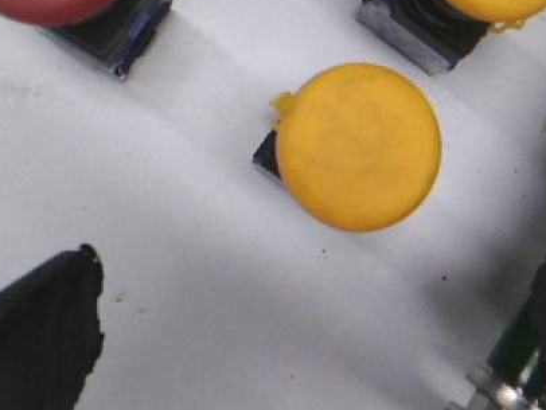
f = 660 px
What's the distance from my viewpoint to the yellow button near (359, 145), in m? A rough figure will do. 0.15
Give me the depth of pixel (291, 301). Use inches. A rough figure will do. 9
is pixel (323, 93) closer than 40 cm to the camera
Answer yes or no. Yes
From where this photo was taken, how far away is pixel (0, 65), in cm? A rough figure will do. 22
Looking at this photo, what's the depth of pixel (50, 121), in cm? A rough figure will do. 22
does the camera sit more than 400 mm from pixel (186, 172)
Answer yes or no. No
